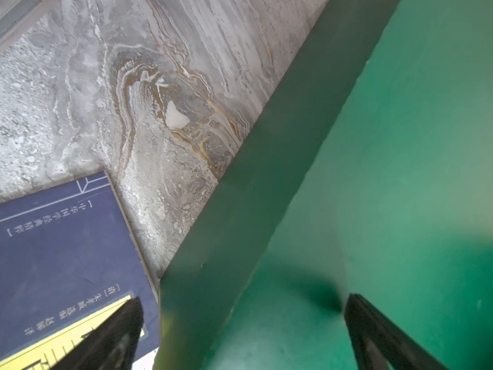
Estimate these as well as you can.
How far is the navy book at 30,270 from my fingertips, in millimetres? Around 148 millimetres.
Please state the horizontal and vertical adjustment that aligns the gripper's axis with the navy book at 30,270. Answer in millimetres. Left: 141 millimetres, down: 21 millimetres.
